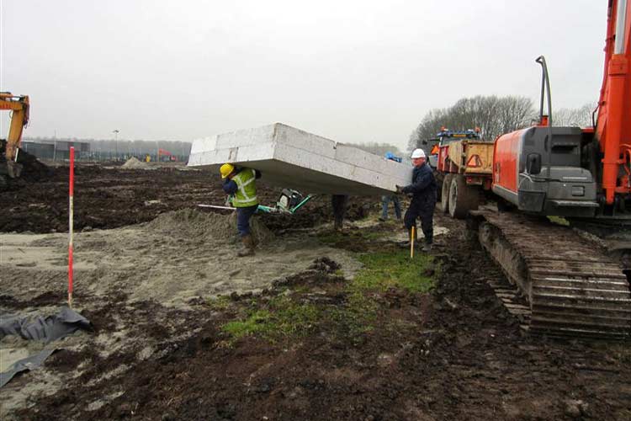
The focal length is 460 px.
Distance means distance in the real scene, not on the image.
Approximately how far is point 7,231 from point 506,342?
968 centimetres

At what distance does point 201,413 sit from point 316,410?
76cm

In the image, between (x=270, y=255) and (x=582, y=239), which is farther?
(x=270, y=255)

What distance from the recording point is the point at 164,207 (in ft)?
45.0

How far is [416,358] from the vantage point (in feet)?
13.0

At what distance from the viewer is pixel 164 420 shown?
3.00 m

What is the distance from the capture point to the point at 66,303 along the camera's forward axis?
205 inches

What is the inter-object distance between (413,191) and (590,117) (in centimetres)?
273

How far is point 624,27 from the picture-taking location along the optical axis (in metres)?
5.01

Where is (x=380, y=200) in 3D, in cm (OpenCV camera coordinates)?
(230, -34, 1634)

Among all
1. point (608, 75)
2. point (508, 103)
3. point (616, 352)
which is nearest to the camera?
point (616, 352)

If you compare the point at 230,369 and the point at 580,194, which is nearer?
the point at 230,369

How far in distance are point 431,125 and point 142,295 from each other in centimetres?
5683

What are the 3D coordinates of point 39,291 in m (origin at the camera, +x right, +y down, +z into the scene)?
(-3.36, 0.99, 5.63)

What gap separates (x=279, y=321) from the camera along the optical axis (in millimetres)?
4695

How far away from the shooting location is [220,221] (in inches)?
371

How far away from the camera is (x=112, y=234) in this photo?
9.13 metres

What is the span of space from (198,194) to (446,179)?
32.5ft

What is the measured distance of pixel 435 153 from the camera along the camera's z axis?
17062mm

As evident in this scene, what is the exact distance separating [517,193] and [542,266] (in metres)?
1.41

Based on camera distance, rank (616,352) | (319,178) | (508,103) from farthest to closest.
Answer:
(508,103)
(319,178)
(616,352)

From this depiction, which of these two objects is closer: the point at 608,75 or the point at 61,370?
the point at 61,370

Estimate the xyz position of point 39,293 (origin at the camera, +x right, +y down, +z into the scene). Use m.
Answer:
(-3.32, 1.00, 5.58)
